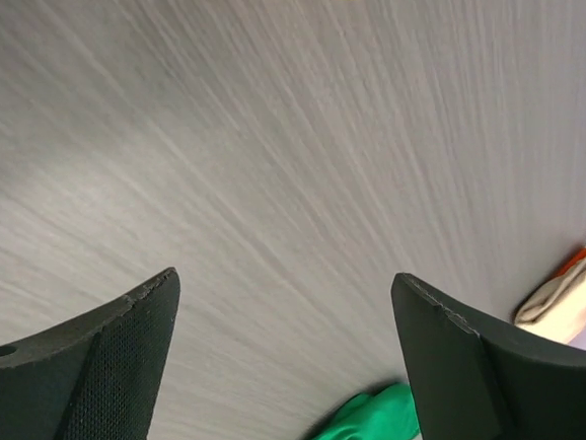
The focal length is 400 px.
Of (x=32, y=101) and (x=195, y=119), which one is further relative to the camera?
(x=195, y=119)

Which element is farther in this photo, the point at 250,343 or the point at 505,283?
the point at 505,283

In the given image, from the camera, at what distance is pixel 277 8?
0.218m

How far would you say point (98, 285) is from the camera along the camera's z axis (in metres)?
0.236

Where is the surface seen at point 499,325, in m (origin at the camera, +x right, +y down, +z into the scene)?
(0.047, 0.024, 0.089)

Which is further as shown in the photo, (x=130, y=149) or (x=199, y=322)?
(x=199, y=322)

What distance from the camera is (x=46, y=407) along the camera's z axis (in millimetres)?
64

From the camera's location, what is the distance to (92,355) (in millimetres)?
80

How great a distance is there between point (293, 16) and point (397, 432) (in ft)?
1.679

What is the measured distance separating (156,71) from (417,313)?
0.168 meters

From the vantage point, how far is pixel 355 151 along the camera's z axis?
0.988 feet

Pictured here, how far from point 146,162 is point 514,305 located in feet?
2.299

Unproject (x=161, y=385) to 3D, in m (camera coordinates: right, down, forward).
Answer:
(-0.101, 0.128, 0.304)

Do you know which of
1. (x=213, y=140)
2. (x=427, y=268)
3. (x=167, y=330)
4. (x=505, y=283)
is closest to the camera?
(x=167, y=330)

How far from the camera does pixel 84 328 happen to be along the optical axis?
3.41 inches

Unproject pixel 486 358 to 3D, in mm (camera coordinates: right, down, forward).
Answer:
(38, 27, 76)

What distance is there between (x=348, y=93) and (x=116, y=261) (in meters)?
0.183

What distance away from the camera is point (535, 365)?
2.38 inches

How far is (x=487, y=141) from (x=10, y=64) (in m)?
0.390

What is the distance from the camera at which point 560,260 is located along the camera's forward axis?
0.725 metres

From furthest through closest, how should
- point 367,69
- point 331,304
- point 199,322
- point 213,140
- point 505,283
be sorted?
1. point 505,283
2. point 331,304
3. point 199,322
4. point 367,69
5. point 213,140

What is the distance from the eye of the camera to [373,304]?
42.3 centimetres
